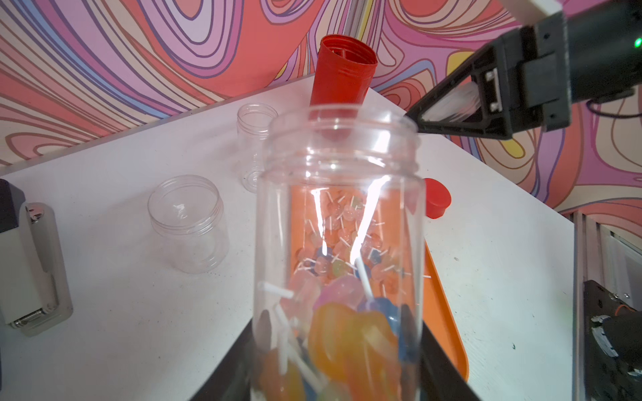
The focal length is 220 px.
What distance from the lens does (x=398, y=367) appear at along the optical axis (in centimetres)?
6.3

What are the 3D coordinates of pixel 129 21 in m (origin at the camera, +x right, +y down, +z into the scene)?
(-0.284, -0.242, 0.330)

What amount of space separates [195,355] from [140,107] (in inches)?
15.69

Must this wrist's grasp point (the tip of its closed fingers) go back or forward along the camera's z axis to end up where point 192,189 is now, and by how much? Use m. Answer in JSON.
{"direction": "forward", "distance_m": 0.135}

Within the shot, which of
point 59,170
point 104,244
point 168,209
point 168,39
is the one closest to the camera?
point 168,209

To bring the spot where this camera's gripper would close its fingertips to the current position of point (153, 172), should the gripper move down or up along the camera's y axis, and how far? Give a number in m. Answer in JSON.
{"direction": "up", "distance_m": 0.085}

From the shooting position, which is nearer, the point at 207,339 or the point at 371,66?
the point at 207,339

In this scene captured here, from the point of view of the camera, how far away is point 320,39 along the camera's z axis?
625mm

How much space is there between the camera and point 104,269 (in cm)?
25.5

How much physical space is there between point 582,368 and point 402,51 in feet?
2.286

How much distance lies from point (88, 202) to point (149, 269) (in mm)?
131

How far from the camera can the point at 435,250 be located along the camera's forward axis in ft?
1.220

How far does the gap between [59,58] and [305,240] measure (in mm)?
455

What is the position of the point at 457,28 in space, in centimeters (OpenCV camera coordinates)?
(31.9, -37.2, 53.0)

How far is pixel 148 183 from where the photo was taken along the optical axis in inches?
13.03

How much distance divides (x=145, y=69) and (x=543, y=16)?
507mm

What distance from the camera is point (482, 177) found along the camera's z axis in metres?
0.525

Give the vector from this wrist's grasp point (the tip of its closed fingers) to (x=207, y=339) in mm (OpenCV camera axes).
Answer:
(-122, 91, 143)

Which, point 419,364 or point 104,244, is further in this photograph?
point 104,244

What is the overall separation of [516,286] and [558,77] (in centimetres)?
34.4

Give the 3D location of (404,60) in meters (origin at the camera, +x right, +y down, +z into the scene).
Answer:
(0.233, -0.362, 0.638)

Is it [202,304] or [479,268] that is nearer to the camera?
[202,304]

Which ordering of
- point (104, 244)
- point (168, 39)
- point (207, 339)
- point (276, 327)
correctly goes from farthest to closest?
point (168, 39), point (104, 244), point (207, 339), point (276, 327)

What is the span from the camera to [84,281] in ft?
0.803

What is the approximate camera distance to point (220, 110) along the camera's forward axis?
1.512ft

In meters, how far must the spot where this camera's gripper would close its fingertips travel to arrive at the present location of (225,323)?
0.205

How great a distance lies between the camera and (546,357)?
0.307 meters
